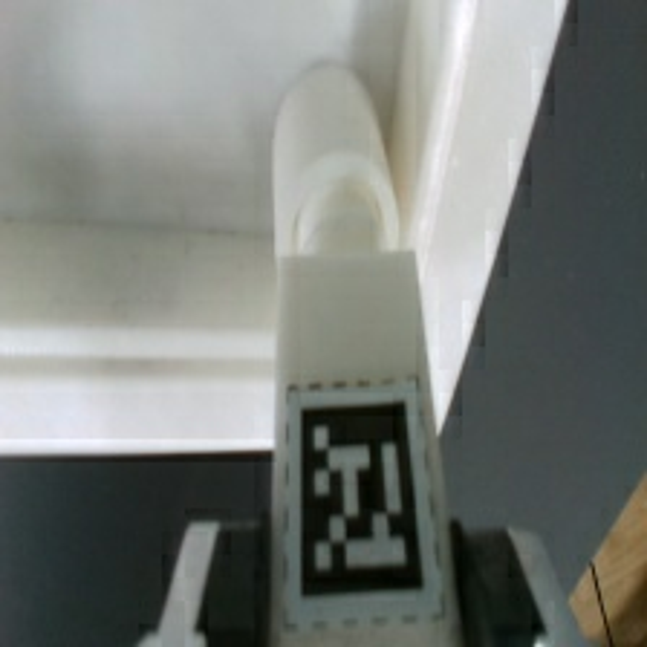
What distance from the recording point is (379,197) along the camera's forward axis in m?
0.114

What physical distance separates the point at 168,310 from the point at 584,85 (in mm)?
134

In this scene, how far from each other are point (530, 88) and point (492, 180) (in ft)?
0.050

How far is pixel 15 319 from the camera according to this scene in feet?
0.399

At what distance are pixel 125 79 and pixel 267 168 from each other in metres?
0.041

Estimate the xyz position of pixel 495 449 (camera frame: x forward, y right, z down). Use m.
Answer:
(0.220, 0.080, 0.035)

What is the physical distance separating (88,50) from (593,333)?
0.196m

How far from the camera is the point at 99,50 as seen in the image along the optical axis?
120mm

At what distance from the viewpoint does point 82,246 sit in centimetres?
13.6

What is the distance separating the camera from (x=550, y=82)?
5.65 inches

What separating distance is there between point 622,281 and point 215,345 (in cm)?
16.0

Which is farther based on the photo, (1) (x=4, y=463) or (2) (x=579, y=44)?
(1) (x=4, y=463)

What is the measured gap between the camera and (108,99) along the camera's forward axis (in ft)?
0.412

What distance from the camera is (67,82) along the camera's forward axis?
0.402ft

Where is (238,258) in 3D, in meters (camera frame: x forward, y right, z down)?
(0.143, -0.028, -0.011)

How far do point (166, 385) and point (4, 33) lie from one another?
0.065m

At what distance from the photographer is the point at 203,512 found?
0.700 feet

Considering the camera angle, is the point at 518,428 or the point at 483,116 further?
the point at 518,428

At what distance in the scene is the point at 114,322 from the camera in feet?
0.413

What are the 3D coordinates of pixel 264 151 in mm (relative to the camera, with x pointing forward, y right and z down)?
(137, -19, -28)

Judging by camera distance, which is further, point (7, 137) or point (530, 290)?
point (530, 290)

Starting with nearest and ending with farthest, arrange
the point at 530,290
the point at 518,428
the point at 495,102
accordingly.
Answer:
the point at 495,102 < the point at 530,290 < the point at 518,428

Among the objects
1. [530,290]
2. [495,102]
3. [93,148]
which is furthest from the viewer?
[530,290]
